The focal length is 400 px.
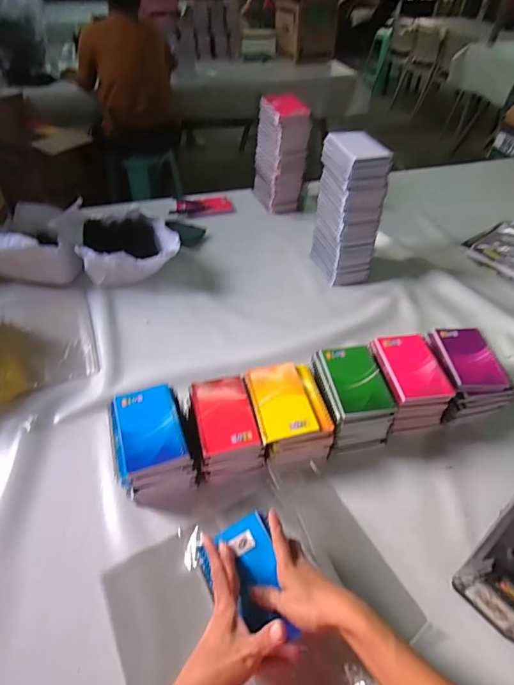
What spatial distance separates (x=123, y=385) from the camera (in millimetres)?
711

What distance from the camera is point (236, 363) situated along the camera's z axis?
0.767m

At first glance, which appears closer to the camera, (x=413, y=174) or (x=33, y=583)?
(x=33, y=583)

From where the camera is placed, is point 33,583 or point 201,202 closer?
point 33,583

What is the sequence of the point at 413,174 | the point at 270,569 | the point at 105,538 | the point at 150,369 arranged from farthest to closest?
the point at 413,174 → the point at 150,369 → the point at 105,538 → the point at 270,569

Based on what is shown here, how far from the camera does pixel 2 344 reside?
0.757 metres

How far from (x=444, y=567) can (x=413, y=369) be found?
0.887 ft

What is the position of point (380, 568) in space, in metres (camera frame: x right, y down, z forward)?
(0.158, 0.289, 0.517)

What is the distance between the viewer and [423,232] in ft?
3.546

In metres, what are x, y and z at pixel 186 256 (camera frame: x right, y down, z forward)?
(-0.173, -0.210, 0.986)

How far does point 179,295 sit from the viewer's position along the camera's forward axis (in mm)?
904

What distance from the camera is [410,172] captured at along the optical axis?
1.436 meters

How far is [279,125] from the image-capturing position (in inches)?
36.95

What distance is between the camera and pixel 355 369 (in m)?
0.630

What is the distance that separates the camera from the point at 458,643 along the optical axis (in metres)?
0.467

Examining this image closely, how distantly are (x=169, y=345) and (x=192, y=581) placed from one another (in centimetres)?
42.2

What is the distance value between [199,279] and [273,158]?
1.218ft

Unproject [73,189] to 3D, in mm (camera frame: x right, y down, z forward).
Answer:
(-899, -752, 1983)

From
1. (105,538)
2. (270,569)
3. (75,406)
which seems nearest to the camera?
(270,569)

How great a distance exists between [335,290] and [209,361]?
13.30 inches

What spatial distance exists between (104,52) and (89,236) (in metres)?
1.203

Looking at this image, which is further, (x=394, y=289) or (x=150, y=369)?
(x=394, y=289)

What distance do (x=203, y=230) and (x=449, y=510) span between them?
81.7 cm
